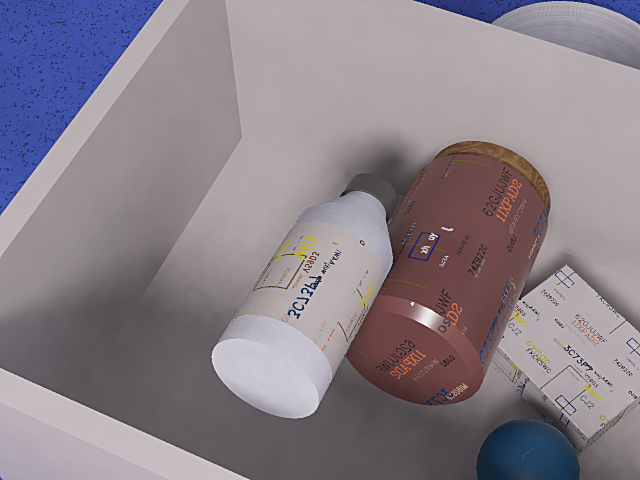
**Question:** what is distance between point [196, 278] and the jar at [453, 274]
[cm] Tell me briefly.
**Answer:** Approximately 19.9 cm.

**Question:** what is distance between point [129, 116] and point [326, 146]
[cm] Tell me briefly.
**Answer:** Approximately 17.8 cm.

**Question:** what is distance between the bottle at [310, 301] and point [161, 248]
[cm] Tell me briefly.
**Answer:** Approximately 21.3 cm.

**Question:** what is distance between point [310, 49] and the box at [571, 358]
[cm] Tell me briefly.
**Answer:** Approximately 24.5 cm.

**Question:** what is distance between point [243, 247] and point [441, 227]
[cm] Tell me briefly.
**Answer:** Approximately 16.8 cm.

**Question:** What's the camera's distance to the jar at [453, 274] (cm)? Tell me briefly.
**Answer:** Approximately 52.2 cm.

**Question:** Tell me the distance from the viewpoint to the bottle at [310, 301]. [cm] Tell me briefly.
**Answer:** 45.6 cm or so.

